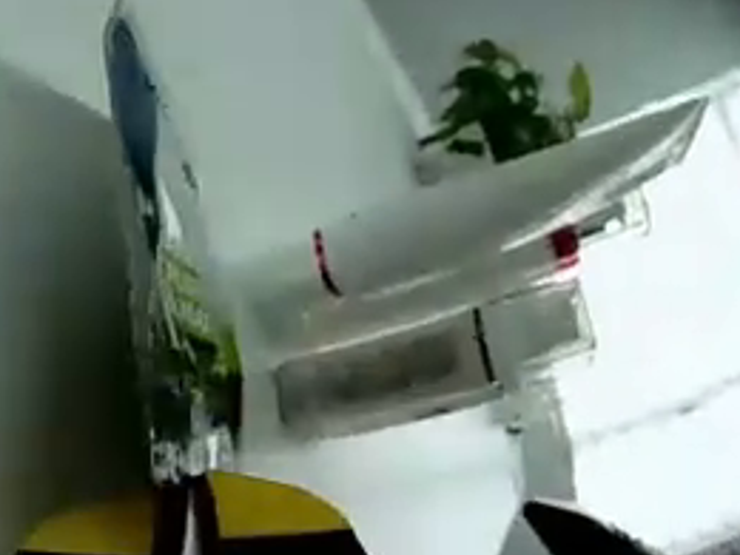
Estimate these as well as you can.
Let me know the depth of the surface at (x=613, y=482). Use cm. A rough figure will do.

Around 219 centimeters.

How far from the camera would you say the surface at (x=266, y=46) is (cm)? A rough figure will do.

About 36 centimeters from the camera.

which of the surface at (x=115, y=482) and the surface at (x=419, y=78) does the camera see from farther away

The surface at (x=419, y=78) lies farther out.

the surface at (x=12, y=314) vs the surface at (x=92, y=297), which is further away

The surface at (x=92, y=297) sits farther back.

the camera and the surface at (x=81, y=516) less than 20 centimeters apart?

yep

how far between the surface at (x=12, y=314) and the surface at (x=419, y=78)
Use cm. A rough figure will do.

My estimate is 281 centimeters.

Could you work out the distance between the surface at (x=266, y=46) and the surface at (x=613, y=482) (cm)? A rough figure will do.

That's roughly 234 centimeters.

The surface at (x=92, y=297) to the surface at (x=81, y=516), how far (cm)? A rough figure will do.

Around 7 centimeters, point to point.

